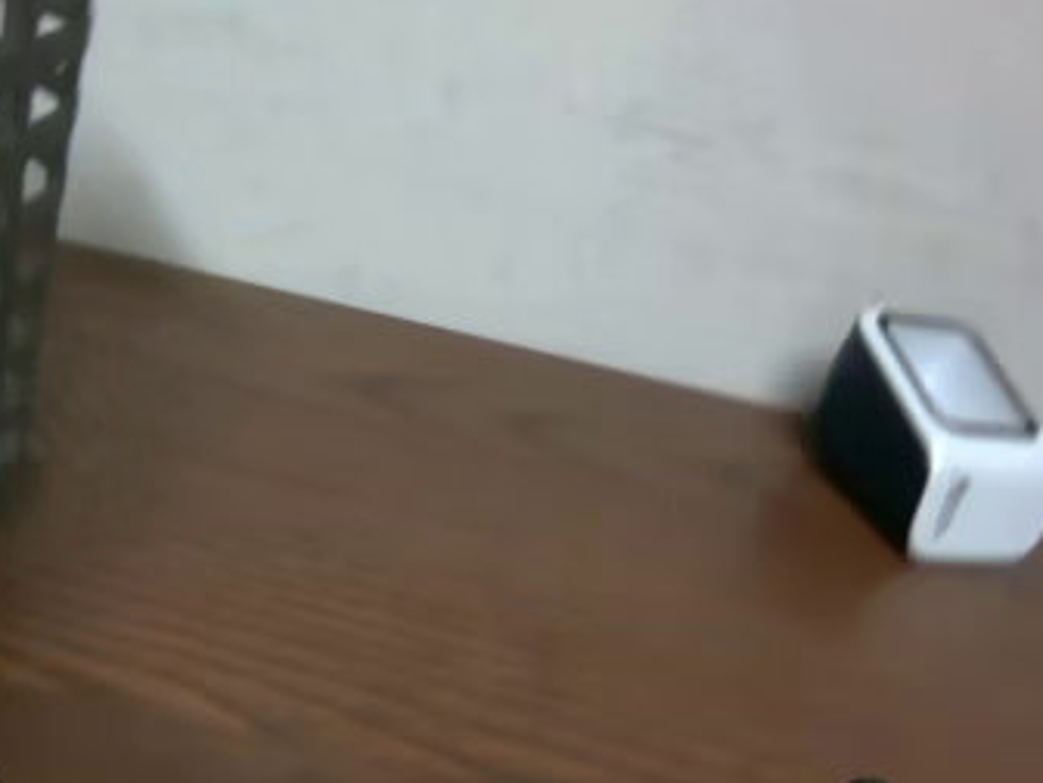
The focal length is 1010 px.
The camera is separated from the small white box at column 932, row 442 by 47.8 centimetres.
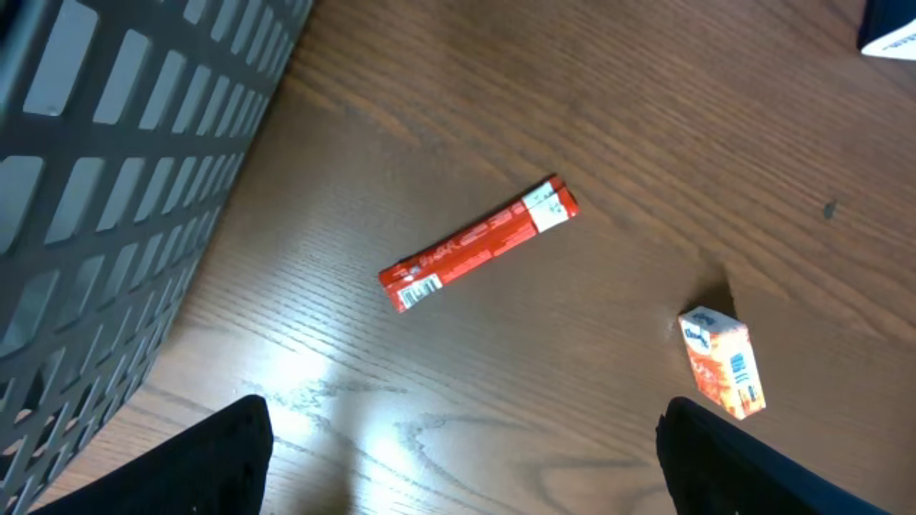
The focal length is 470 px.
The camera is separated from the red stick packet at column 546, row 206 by 35.3 centimetres.
